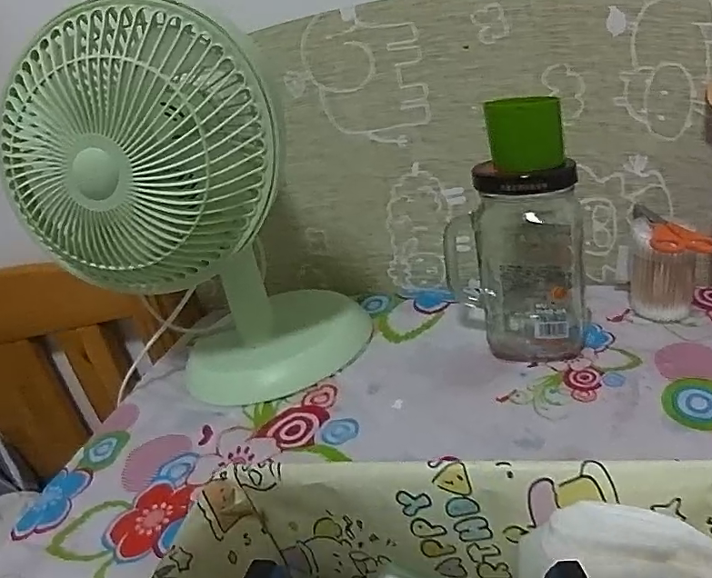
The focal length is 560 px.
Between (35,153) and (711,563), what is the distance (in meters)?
0.421

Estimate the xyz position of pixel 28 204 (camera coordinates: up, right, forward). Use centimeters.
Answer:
(7.6, -24.0, 36.4)

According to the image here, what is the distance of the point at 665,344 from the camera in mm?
378

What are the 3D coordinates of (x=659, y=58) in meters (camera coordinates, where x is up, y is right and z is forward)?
(0.214, 0.244, 0.402)

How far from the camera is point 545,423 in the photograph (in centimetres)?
32.9

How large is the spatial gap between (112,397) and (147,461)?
364 mm

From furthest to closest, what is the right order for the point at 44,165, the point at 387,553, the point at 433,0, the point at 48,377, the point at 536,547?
the point at 48,377
the point at 433,0
the point at 44,165
the point at 387,553
the point at 536,547

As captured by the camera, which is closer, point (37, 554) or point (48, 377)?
point (37, 554)

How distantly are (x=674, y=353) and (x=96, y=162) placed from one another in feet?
1.357

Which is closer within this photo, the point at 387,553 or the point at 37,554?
the point at 387,553

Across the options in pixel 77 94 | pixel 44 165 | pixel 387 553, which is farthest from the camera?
pixel 44 165

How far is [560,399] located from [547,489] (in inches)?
7.91

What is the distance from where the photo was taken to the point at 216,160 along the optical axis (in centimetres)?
32.4

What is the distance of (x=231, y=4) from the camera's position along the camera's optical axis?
485 millimetres

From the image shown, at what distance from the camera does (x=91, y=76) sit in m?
0.303

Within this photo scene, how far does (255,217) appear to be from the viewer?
0.361 meters

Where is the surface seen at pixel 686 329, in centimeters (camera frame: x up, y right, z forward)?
(-2.0, 26.2, 39.2)

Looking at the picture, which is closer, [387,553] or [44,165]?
[387,553]

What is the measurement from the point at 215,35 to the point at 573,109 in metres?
0.301

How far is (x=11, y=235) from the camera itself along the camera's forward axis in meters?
0.671

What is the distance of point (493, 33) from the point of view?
17.34 inches

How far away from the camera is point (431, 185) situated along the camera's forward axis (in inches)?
20.26

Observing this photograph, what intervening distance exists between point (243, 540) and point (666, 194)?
449 mm
